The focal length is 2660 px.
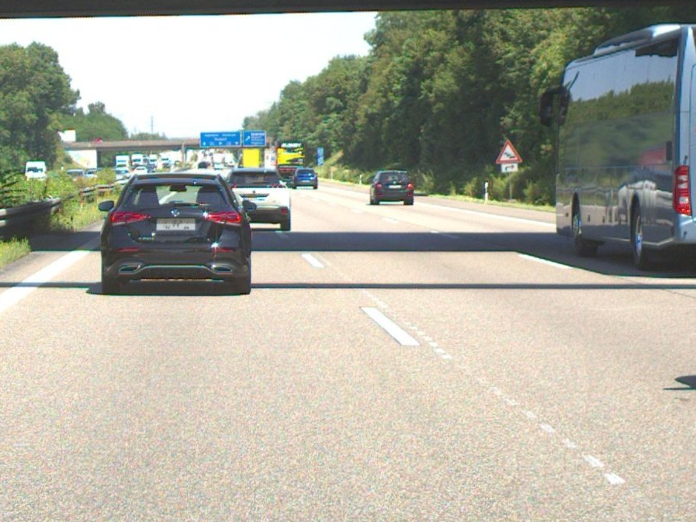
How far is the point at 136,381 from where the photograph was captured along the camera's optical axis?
1864 cm

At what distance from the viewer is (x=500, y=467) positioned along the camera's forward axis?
13567mm

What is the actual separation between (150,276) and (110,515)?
693 inches

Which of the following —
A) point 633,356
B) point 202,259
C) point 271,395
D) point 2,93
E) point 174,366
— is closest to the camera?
point 271,395

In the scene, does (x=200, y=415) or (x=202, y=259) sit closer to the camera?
(x=200, y=415)

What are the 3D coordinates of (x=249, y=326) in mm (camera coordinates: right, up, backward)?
(-927, -616, -25067)

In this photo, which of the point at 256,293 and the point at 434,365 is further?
the point at 256,293

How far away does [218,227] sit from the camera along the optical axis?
29097 millimetres

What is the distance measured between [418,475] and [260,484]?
907 mm

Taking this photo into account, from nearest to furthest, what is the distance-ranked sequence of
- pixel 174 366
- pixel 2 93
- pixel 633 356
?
pixel 174 366 → pixel 633 356 → pixel 2 93

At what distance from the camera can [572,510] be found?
1191 centimetres

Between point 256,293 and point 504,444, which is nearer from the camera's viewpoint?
point 504,444

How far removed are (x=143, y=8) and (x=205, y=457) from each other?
142 ft

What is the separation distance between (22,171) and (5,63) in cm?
467

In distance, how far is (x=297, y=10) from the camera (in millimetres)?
57604

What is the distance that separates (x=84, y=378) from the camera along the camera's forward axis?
1885 centimetres

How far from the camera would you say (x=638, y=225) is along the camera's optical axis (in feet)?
138

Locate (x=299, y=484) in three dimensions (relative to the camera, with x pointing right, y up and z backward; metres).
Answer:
(-0.23, -1.07, -12.83)

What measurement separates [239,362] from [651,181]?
69.1 ft

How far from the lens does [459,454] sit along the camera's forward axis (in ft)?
46.5

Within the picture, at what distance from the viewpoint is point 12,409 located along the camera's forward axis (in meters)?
16.6

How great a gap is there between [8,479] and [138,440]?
6.48ft

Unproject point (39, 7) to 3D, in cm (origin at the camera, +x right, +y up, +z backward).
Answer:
(-653, 535, -5616)
